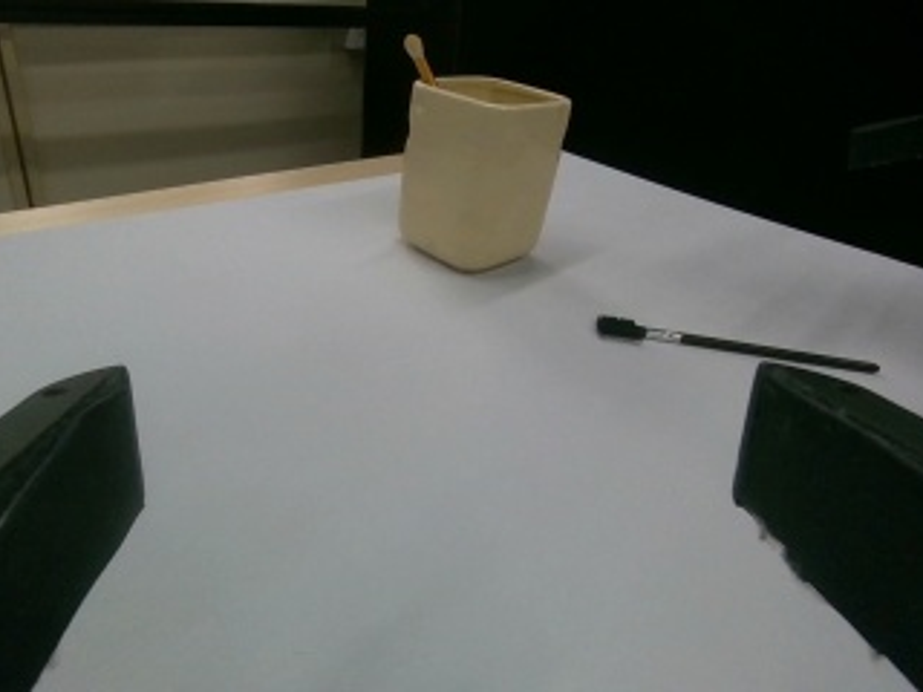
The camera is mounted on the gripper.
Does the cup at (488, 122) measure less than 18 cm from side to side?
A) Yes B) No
A
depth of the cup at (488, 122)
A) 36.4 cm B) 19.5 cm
A
